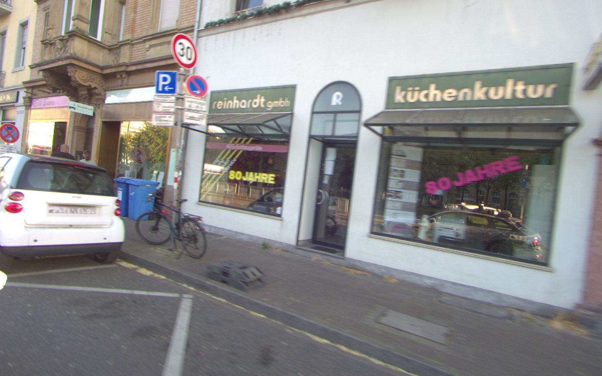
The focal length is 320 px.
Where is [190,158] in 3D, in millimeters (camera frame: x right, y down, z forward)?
(-3001, -756, 8660)

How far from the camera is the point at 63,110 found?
12594mm

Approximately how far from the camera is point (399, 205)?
5959 millimetres

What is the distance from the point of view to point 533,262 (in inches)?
181

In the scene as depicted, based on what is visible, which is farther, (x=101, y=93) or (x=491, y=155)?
(x=101, y=93)

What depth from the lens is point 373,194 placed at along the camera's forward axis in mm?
5947

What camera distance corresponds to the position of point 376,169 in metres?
5.94

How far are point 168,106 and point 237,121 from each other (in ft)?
4.53

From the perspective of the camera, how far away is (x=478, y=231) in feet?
32.2

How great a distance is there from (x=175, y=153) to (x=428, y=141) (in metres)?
6.67

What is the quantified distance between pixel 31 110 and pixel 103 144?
20.8 feet

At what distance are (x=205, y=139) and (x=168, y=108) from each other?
8.38 feet

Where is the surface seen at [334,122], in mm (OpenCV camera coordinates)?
(690, -1289, 6509)

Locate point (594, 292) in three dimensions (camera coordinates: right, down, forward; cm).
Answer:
(396, 137, 421)

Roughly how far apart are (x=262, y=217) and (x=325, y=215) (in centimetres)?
219

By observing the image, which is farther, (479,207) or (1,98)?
(1,98)

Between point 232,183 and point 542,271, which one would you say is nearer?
point 542,271

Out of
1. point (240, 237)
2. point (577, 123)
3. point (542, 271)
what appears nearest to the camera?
point (577, 123)

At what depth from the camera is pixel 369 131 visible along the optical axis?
5.92 meters

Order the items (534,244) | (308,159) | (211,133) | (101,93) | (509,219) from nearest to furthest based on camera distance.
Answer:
(534,244), (308,159), (211,133), (509,219), (101,93)

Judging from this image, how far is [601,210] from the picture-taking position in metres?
4.21

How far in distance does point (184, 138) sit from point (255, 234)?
340cm

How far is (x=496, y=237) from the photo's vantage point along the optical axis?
9.57 meters
